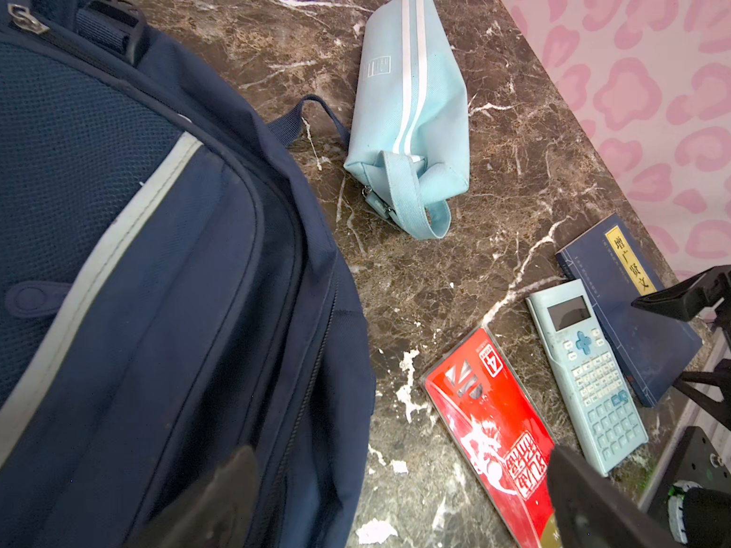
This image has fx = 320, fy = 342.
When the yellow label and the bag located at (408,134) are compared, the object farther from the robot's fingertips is the yellow label.
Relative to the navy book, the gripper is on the left.
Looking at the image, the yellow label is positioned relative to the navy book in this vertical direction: up.
